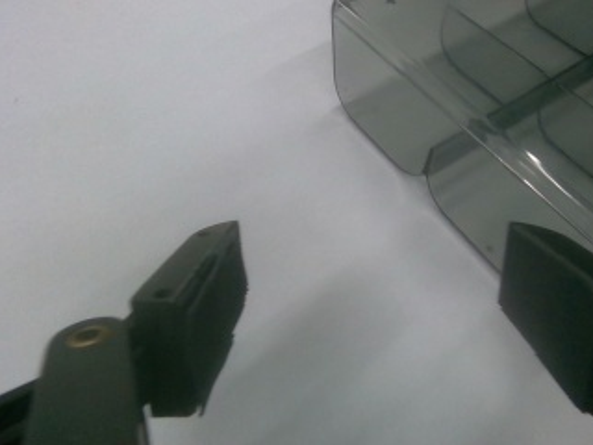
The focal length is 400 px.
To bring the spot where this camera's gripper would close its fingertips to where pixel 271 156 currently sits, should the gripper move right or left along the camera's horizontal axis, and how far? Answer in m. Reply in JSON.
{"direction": "left", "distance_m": 0.030}

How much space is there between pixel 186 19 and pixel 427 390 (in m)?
0.21

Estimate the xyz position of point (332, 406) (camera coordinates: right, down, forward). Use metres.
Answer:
(0.011, 0.055, 0.120)

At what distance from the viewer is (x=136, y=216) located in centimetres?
15.9

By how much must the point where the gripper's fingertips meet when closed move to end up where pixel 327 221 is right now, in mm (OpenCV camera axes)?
(-8, -8, 39)

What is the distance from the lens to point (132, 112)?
18.8 centimetres

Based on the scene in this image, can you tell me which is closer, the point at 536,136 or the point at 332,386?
the point at 332,386

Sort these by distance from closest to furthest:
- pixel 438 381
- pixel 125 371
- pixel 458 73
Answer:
1. pixel 125 371
2. pixel 438 381
3. pixel 458 73

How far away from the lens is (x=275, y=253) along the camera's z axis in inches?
5.76

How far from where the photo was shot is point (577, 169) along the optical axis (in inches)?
6.00

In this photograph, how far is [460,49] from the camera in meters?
0.19

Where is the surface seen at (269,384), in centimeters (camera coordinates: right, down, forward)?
(-0.8, 5.0, 12.5)

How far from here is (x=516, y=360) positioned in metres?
0.12

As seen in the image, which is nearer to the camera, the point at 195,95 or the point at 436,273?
the point at 436,273

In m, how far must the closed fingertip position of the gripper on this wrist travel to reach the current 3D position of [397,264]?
0.03

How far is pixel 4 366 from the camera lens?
13.5 cm

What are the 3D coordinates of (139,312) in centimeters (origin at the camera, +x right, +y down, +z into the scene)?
(-2.6, 1.5, 6.9)

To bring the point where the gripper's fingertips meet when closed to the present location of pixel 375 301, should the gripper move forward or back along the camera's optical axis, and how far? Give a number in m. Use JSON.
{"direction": "forward", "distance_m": 0.022}

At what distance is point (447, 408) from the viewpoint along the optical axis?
0.381ft

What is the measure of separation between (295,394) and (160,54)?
0.571ft

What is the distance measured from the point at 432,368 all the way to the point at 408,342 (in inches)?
0.42

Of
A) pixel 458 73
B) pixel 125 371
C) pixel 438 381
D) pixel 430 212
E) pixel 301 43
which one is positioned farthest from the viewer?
pixel 301 43

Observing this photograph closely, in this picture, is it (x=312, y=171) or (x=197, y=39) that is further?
(x=197, y=39)

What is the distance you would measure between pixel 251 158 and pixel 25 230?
8.9 cm

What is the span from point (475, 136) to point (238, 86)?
0.391 feet

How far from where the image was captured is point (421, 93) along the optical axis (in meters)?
0.12

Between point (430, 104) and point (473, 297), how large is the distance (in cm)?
6.6
